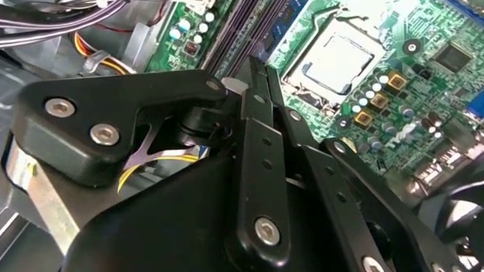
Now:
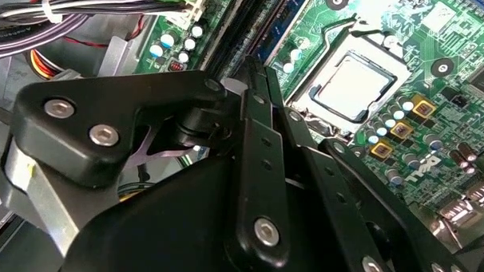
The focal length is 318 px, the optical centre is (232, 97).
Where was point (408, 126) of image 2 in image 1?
[385, 97]
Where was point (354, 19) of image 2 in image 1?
[338, 7]
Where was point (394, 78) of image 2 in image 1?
[372, 56]
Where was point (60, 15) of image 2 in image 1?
[106, 1]
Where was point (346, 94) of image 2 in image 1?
[332, 70]
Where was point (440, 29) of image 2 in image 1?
[408, 14]
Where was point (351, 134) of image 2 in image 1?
[338, 105]
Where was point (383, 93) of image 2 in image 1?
[363, 69]
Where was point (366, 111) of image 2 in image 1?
[350, 84]
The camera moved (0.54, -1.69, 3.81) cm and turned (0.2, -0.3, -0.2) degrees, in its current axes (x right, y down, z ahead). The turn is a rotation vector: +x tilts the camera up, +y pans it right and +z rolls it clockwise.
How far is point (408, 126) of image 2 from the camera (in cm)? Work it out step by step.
Same point in image 1: (385, 97)
Lens distortion: small
Without the rotation = (385, 97) rotated by (-0.2, 0.3, 0.2) degrees = (387, 99)
Parallax in y = 99 - 126 = -27 px
Pixels from centre = 99 - 97 = 2 px
Depth = (focal length · move down - pixels from centre · move ahead) / parallax = (318 · (-1.69) - 2 · 3.81) / (-27) = (-537.42 - 7.62) / (-27) = -545.04 / (-27) = 20.2 cm
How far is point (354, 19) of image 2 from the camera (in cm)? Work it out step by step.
Same point in image 1: (338, 7)
Lens distortion: small
Without the rotation = (338, 7) rotated by (-0.2, 0.3, 0.2) degrees = (340, 8)
Parallax in x = 340 - 354 = -14 px
Pixels from centre = 340 - 232 = 108 px
Depth = (focal length · move right - pixels from centre · move ahead) / parallax = (318 · 0.54 - 108 · 3.81) / (-14) = (171.72 - 411.48) / (-14) = -239.76 / (-14) = 17.1 cm
